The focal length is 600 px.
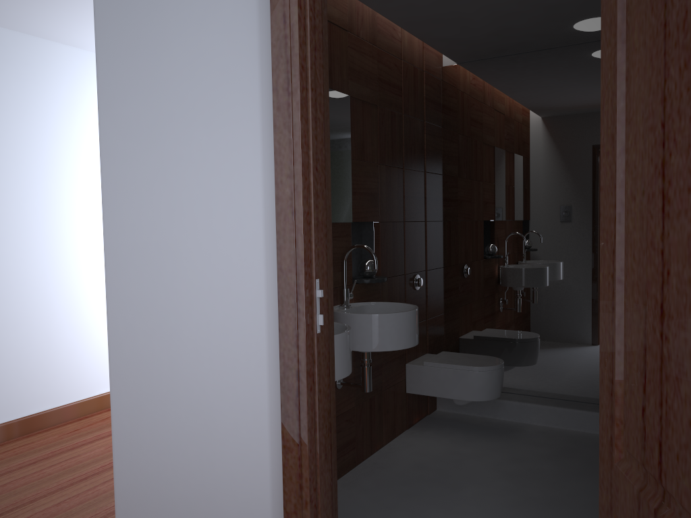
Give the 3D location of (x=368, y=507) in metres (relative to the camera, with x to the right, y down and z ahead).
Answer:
(0.10, 1.11, 2.67)

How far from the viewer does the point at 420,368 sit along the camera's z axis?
3.57m

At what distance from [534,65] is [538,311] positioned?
1554 mm

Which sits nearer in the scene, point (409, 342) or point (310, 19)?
point (310, 19)

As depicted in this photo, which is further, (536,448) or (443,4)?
(536,448)

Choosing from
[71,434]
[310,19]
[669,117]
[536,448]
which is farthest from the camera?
[71,434]

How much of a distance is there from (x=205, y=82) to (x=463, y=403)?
2.60m

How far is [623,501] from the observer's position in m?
1.01

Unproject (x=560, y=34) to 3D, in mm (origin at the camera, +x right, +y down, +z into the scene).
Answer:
(1227, -1285, 3416)

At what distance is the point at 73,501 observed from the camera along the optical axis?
2.77m

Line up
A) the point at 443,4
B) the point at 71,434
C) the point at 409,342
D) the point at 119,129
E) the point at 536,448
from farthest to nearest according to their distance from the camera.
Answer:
the point at 71,434 > the point at 536,448 > the point at 443,4 > the point at 409,342 > the point at 119,129

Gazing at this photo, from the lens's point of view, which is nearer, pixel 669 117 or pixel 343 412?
pixel 669 117

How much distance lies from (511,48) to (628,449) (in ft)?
10.4

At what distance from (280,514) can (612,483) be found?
0.90 meters

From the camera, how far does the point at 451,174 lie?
406 centimetres

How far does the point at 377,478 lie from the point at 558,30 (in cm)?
261

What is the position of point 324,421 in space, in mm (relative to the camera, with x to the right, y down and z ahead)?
(-55, 419, 1540)

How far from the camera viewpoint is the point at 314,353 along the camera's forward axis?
151cm

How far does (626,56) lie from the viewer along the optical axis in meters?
1.00

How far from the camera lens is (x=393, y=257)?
346 cm

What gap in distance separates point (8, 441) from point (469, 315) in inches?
117

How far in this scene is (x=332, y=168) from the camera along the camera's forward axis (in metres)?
2.87

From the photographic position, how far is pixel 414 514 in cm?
260
